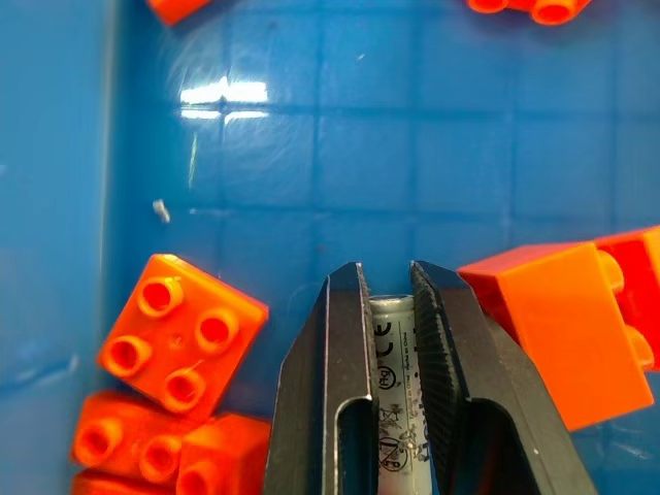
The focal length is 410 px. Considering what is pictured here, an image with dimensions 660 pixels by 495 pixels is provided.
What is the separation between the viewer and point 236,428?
99 mm

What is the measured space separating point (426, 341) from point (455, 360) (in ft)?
0.047

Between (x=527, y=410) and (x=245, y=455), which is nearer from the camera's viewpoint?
(x=527, y=410)

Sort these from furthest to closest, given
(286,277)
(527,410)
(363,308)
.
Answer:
(286,277), (363,308), (527,410)

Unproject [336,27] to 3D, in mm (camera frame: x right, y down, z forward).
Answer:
(3, -62, 114)

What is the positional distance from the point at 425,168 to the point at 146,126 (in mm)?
78

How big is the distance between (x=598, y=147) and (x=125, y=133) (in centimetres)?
13.1

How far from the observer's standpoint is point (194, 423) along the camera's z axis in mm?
99

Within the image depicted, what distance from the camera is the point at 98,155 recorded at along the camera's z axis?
109mm

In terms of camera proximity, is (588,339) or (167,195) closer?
(588,339)

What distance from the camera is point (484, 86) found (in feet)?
0.370

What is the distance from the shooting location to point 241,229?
0.112 meters

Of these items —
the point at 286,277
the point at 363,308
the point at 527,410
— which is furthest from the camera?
the point at 286,277

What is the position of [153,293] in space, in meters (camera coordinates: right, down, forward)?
(-0.042, 0.011, 0.099)

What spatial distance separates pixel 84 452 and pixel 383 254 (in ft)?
0.295

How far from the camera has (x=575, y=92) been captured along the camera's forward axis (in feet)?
0.366

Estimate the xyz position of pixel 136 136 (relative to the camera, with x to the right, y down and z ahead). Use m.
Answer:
(-0.052, -0.031, 0.112)

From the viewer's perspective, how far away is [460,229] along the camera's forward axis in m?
0.112

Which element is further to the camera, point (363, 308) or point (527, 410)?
point (363, 308)

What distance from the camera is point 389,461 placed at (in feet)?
0.284

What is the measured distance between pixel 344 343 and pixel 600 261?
2.25 inches

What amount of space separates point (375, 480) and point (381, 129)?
8.6 centimetres

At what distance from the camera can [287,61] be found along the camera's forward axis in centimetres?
11.5
